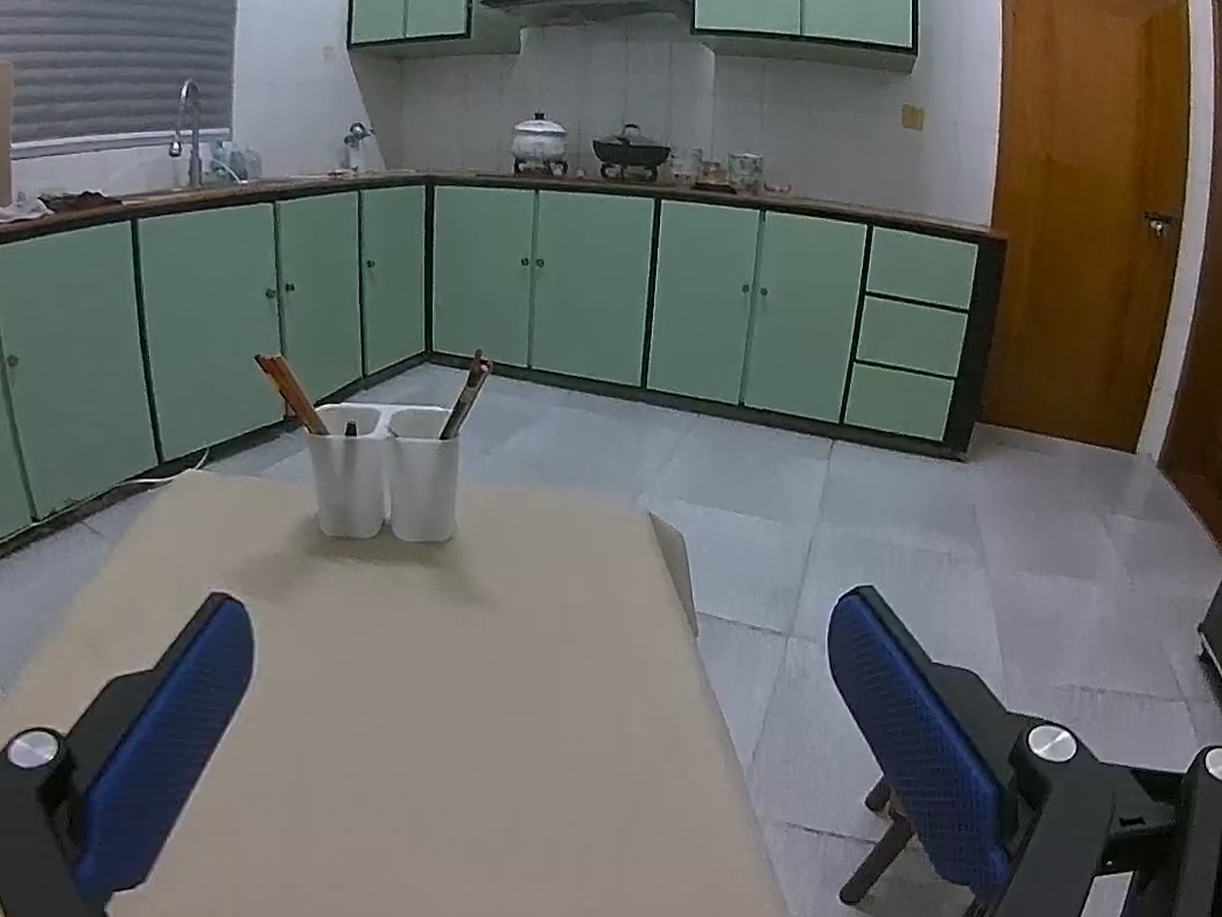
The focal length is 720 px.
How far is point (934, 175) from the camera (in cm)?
241.8
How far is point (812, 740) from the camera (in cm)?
107.2
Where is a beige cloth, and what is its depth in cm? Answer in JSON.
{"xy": [465, 824], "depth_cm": 39.5}
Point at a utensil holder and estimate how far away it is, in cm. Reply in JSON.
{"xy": [349, 467], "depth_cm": 67.6}
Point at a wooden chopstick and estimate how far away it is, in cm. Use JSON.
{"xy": [283, 371], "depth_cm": 60.9}
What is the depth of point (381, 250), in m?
2.575
